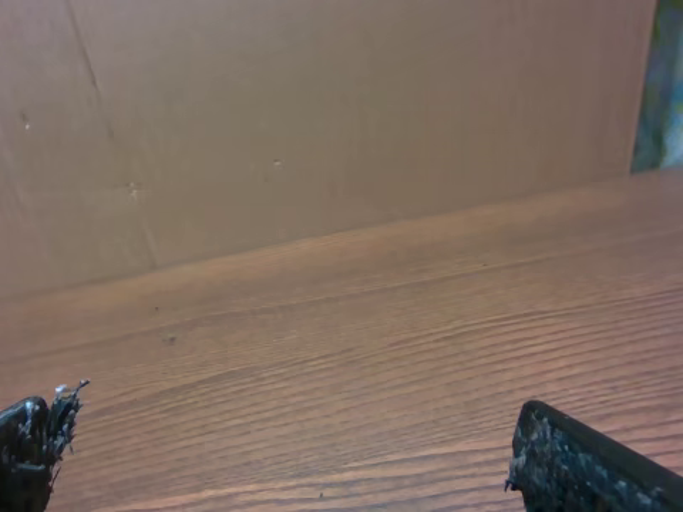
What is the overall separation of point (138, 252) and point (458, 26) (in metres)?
0.497

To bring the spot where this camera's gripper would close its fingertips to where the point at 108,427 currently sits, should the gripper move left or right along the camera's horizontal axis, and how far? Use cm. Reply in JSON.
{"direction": "left", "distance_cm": 17.8}

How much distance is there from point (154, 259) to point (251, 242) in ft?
0.450

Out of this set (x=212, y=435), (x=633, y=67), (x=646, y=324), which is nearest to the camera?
(x=212, y=435)

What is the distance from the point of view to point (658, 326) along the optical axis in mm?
383

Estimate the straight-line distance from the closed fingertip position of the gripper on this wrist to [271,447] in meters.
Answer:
0.250

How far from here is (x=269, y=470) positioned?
0.996 feet

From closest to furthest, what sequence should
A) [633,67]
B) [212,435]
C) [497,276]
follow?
[212,435]
[497,276]
[633,67]

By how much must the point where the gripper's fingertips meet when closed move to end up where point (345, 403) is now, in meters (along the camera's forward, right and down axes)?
(0.256, 0.012, 0.077)

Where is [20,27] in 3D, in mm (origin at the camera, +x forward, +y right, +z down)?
(480, -363, -260)

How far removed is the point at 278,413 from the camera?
0.349 meters

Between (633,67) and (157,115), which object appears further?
(633,67)

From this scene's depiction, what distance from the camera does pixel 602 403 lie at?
1.057ft

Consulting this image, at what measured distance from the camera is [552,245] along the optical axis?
51.7 centimetres

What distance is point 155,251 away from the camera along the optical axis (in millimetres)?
612

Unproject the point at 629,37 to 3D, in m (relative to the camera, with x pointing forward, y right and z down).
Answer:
(0.594, 0.347, -0.265)

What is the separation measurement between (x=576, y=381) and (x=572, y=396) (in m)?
0.015

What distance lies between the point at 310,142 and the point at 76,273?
14.68 inches

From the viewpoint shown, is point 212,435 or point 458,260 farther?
point 458,260

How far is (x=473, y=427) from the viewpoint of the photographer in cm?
31.6

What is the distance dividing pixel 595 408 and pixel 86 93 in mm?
590

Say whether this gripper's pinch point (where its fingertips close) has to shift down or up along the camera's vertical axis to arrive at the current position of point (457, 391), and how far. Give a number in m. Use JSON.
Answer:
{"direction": "down", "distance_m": 0.064}

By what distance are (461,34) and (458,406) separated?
1.432 feet

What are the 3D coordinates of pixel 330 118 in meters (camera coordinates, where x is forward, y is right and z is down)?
(0.577, -0.015, -0.172)

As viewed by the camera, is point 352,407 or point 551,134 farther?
point 551,134

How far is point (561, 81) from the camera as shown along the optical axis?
0.603 metres

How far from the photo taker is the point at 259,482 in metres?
0.295
